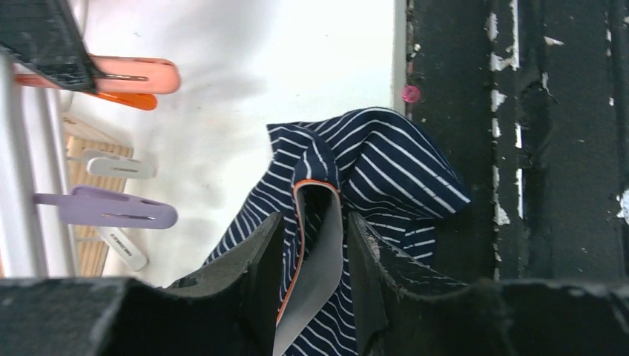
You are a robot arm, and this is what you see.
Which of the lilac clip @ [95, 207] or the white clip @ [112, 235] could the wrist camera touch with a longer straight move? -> the white clip
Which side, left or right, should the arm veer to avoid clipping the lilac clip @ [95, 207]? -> right
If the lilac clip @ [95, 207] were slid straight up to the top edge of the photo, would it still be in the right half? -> no
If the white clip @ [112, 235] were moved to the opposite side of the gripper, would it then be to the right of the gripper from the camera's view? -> yes
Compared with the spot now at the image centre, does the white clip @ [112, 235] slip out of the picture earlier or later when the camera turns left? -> later
